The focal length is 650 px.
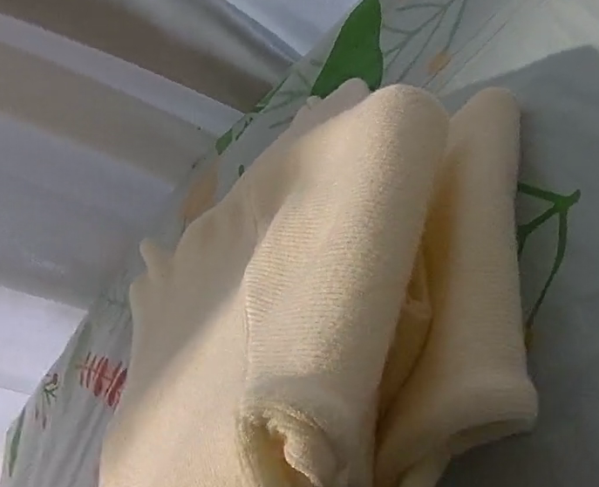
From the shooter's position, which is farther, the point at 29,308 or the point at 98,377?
the point at 29,308

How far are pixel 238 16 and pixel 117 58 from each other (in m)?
0.092

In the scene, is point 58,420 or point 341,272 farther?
point 58,420

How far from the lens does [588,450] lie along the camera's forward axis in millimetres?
155

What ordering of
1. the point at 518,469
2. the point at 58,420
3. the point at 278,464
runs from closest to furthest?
the point at 278,464 → the point at 518,469 → the point at 58,420

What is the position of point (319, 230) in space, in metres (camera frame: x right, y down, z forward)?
(0.005, -0.003, 0.167)

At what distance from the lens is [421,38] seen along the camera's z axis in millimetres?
306

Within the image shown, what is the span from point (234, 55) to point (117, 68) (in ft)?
0.281

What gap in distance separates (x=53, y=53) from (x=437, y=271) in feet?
1.204

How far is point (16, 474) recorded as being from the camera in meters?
0.663

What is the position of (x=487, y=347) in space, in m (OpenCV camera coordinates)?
(0.043, 0.023, 0.144)

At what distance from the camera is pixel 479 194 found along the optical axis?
18.1 centimetres

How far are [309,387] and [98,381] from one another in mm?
420

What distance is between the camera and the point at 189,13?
16.99 inches

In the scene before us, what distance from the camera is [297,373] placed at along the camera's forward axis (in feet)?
0.435

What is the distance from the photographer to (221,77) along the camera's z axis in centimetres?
47.3

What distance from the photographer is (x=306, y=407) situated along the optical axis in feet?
0.402

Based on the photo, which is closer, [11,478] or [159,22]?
[159,22]

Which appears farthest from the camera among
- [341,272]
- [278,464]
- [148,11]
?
[148,11]

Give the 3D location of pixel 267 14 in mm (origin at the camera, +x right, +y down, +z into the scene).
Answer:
(-22, -161, 435)

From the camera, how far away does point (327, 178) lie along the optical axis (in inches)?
7.14

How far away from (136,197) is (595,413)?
0.443m

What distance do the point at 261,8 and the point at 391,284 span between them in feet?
1.099
